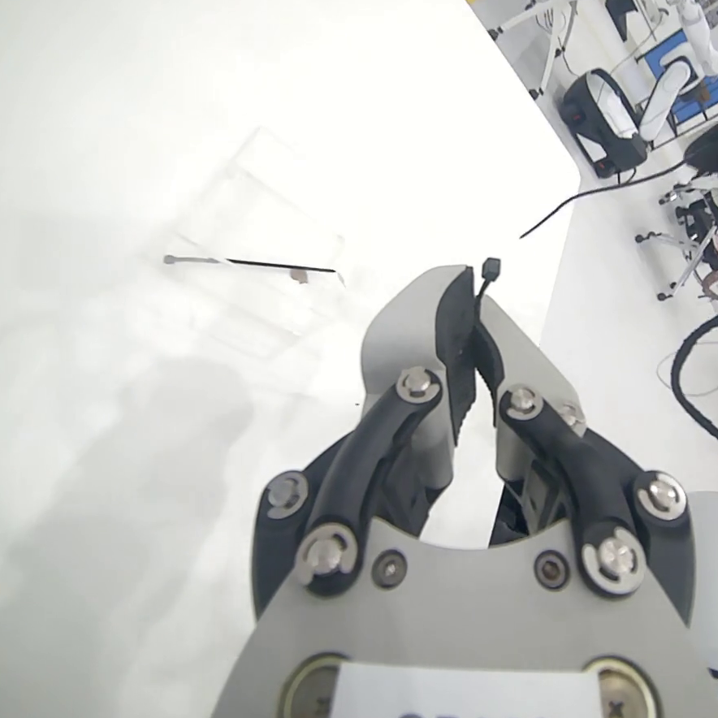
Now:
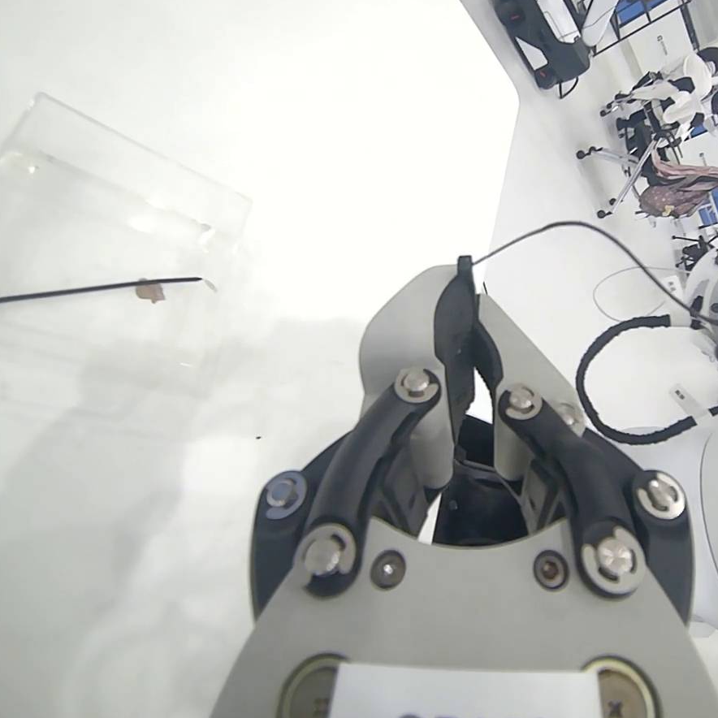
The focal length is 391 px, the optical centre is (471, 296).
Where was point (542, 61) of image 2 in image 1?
[601, 154]
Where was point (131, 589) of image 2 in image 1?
[250, 499]
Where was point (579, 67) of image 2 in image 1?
[637, 158]
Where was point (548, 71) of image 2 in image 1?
[607, 162]
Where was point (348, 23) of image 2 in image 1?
[447, 108]
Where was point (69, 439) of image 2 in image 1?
[232, 367]
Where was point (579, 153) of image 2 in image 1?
[638, 237]
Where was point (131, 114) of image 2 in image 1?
[301, 155]
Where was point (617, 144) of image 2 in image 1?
[677, 231]
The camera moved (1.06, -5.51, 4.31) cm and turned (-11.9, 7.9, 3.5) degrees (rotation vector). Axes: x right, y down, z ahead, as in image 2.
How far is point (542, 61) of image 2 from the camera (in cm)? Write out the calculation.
Match in image 1: (601, 154)
Lens distortion: small
Without the rotation = (601, 154) rotated by (11.9, -7.9, -3.5) degrees = (542, 53)
Disparity in y = 53 - 61 = -8 px, too small to triangulate
Estimated depth ≈ 247.2 cm
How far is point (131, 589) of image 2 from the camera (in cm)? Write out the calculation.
Match in image 1: (250, 499)
Lens distortion: too large to triangulate
Estimated depth ≈ 15.9 cm
